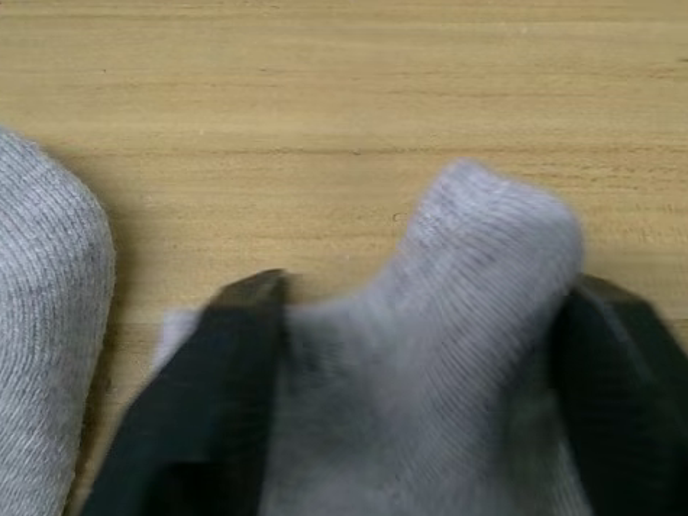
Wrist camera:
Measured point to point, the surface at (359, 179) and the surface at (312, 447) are 5.7 centimeters apart.
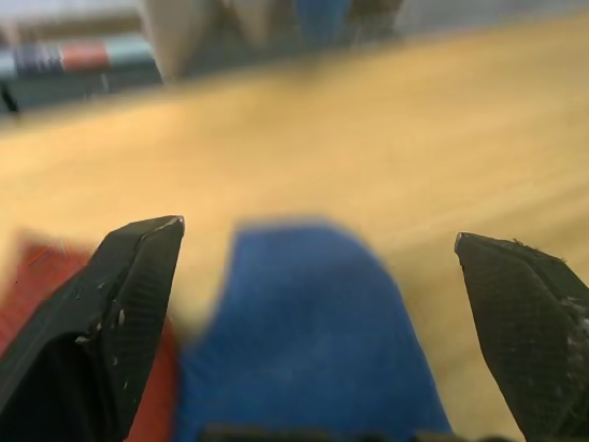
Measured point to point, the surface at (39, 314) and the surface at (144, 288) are 1.7 centimeters apart.
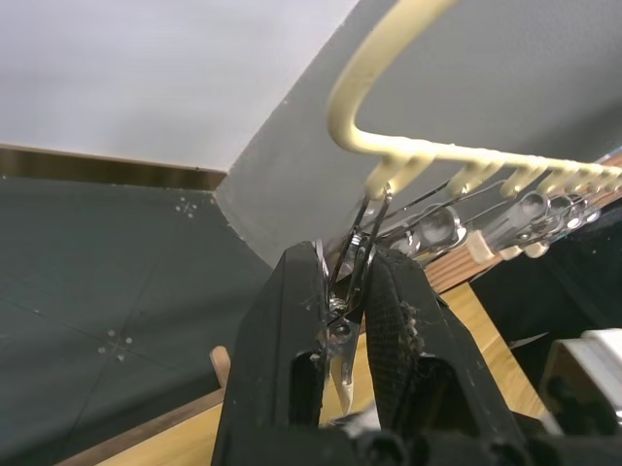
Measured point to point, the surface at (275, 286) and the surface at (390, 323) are 2.4 centimeters apart.
